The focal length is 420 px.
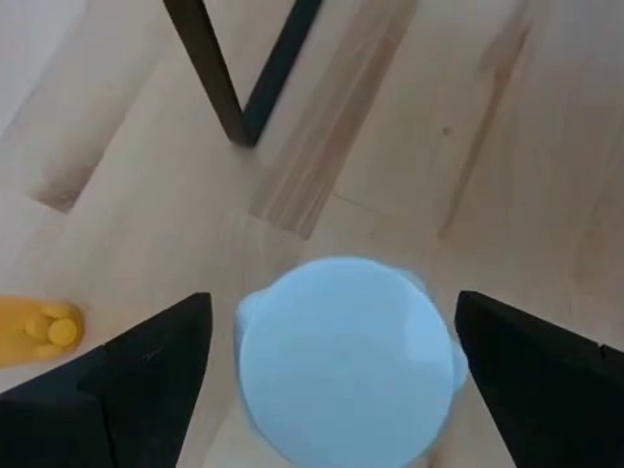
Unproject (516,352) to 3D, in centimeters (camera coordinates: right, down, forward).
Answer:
(4.0, 2.3, 8.3)

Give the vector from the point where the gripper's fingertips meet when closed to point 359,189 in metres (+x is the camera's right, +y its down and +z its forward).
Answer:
(0.013, -0.036, 0.055)

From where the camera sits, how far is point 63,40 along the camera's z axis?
7.15 inches

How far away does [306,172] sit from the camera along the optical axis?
167 mm

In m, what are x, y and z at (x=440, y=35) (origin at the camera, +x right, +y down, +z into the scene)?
(0.053, -0.083, 0.178)

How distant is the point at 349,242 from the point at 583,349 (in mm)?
94

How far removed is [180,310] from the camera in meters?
0.091

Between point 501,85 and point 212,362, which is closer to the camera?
point 212,362

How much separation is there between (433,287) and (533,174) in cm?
5.9

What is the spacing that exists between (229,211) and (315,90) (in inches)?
2.42

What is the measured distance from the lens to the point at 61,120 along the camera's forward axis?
17.3 cm

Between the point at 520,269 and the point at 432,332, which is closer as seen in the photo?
the point at 432,332

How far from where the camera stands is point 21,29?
0.183m

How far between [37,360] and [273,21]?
0.162 meters

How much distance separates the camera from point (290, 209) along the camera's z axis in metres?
0.163

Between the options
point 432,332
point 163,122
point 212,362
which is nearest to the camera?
point 432,332

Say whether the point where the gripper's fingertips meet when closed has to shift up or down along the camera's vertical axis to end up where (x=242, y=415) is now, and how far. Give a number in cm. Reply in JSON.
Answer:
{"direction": "down", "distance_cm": 4.6}

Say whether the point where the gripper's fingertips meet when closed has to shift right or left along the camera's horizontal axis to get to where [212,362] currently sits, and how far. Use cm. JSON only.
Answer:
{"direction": "left", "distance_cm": 4.2}

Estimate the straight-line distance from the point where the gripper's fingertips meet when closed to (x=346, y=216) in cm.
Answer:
6.0

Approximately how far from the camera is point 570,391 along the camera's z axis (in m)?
0.070

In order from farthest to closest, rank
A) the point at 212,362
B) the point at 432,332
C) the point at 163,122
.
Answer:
1. the point at 163,122
2. the point at 212,362
3. the point at 432,332

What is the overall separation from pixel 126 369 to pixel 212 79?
0.087 m

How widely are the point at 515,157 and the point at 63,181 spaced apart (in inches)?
7.15

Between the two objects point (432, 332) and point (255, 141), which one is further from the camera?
point (255, 141)

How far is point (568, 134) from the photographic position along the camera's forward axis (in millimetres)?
169

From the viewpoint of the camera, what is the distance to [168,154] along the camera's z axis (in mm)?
169

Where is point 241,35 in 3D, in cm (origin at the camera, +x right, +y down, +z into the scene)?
(-3.1, -8.6, 18.0)
